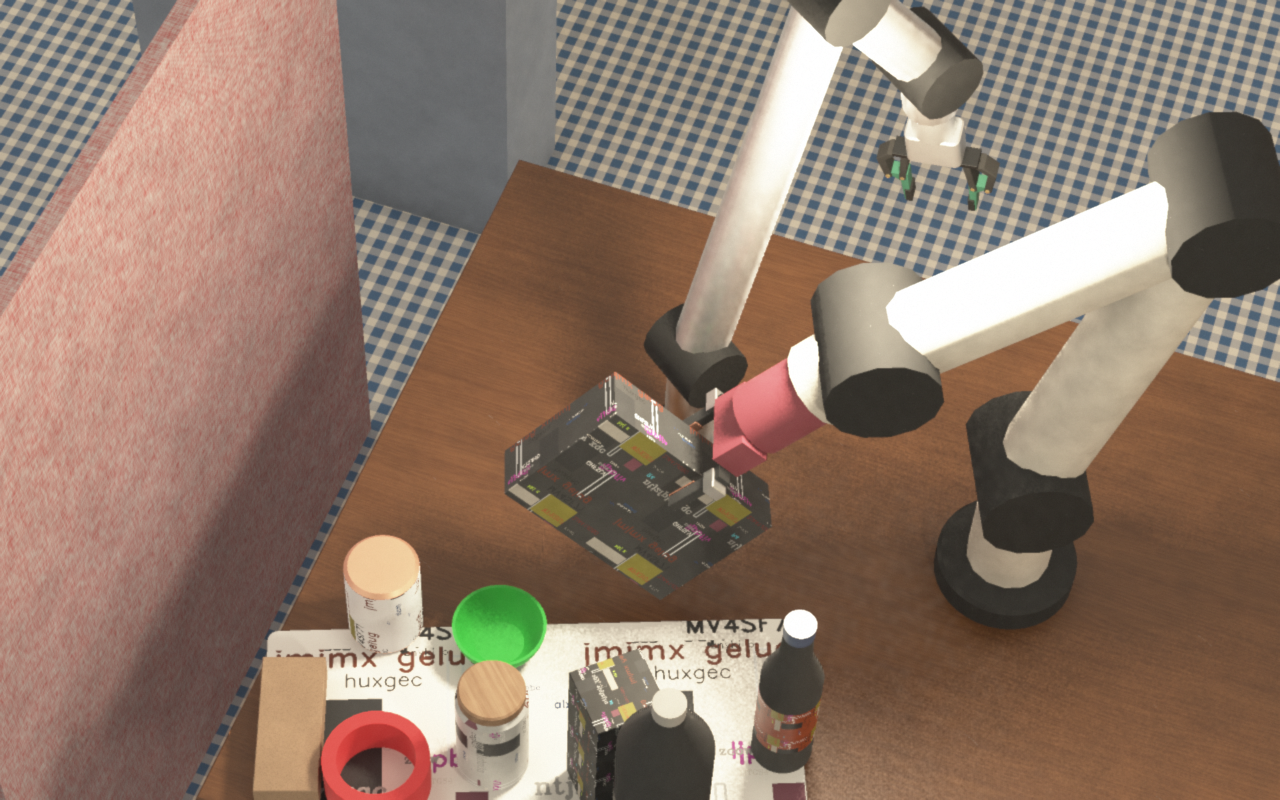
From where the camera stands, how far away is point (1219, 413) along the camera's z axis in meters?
2.91

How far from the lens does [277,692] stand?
2.63 m

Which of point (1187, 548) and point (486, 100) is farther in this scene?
point (486, 100)

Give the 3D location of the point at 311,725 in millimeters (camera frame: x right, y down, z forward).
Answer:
(-317, 314, 2613)

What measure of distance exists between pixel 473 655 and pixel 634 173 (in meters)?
1.39

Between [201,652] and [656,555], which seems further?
[201,652]

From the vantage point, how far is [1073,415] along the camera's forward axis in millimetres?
2500

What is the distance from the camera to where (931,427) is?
288.5 centimetres

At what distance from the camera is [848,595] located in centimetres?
275.8

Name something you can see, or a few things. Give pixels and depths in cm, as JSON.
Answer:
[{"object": "jar", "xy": [492, 725], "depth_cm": 251.0}]

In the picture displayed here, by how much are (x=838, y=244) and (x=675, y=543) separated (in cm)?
132.2

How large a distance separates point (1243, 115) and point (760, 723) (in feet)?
2.41

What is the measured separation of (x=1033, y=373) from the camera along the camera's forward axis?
2932 mm

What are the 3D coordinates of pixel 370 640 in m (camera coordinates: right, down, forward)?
(-0.266, 0.238, 2.679)

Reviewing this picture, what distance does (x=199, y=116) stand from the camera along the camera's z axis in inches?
106.23

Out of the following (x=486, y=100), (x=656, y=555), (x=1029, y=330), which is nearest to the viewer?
(x=1029, y=330)

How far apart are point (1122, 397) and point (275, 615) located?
139.0 centimetres

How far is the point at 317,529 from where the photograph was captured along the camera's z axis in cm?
355.4
